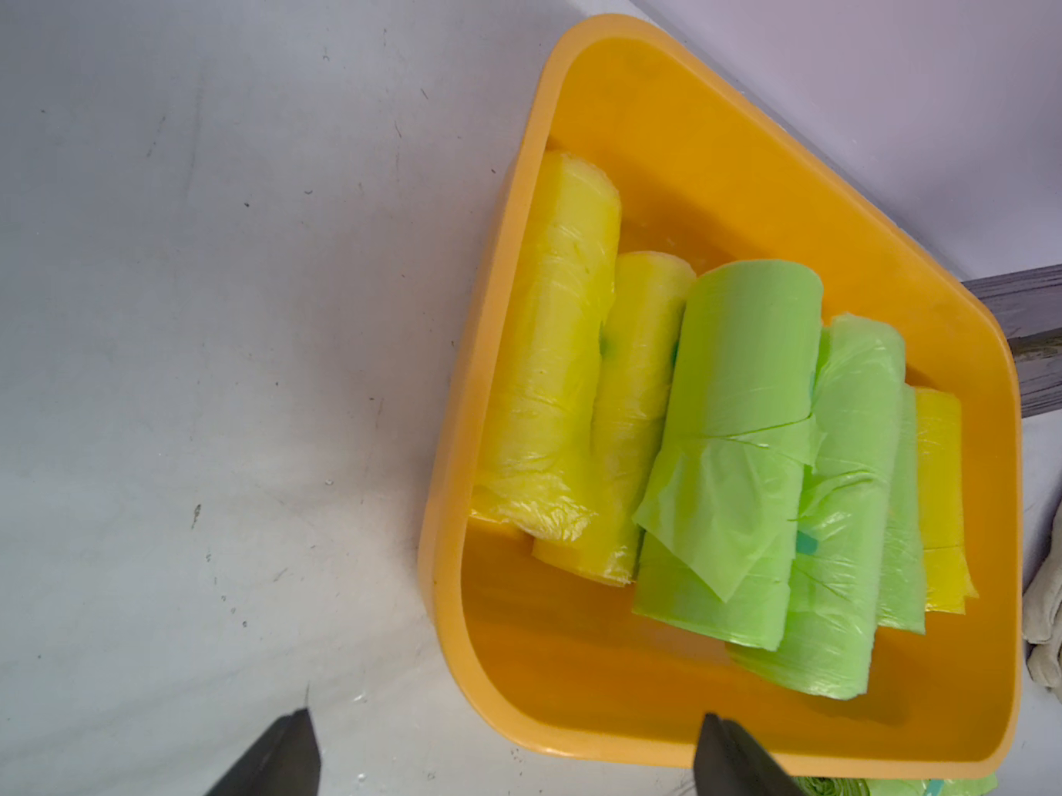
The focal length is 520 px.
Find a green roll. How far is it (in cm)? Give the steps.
Pixel: (818, 663)
Opposite edges: (792, 688), (897, 332)
Size in pixels = sqrt((897 - 792)^2 + (688 - 332)^2) = 371 px
Actual size ≈ 13.7 cm
Depth = focal length * actual size / size in pixels = 520 * 13.7 / 371 = 19.2 cm
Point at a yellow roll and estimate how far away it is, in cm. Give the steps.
Pixel: (654, 277)
Opposite edges: (580, 574), (672, 255)
Size in pixels = sqrt((672 - 580)^2 + (574 - 255)^2) = 332 px
Actual size ≈ 13.0 cm
Depth = focal length * actual size / size in pixels = 520 * 13.0 / 332 = 20.4 cm
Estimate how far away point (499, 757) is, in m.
0.22
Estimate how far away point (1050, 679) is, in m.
0.45
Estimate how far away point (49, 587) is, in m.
0.16
